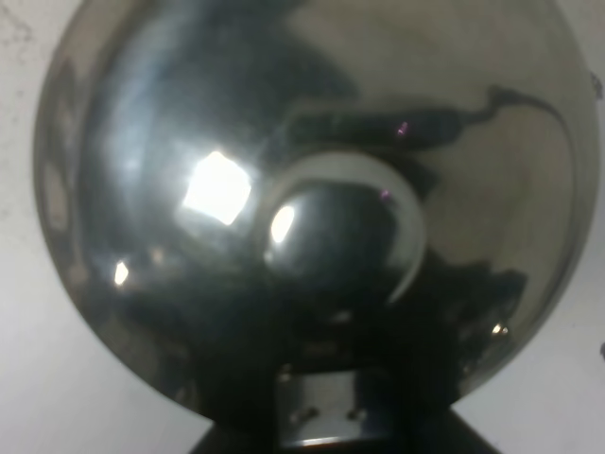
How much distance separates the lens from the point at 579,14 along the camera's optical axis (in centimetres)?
20.7

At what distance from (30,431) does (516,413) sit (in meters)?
0.19

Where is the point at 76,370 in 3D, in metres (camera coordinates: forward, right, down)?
(0.214, -0.084, 0.052)

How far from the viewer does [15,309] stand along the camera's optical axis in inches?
8.26

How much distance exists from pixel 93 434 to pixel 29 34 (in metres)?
0.14

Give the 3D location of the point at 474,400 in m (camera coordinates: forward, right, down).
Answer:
(0.228, 0.067, 0.068)

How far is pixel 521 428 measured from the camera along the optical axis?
23.0 centimetres

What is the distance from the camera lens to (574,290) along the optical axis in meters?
0.22

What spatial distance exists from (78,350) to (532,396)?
174 mm

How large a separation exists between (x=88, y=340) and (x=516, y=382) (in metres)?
0.16

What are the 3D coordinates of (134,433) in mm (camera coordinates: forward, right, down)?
(219, -64, 77)

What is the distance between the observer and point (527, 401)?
228 mm

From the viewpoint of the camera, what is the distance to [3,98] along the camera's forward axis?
0.20 meters

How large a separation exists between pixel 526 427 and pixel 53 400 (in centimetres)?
18.2

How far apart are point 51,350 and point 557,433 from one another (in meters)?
0.20

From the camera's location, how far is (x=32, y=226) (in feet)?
0.68

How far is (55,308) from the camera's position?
211 millimetres

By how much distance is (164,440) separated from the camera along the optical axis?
220 mm
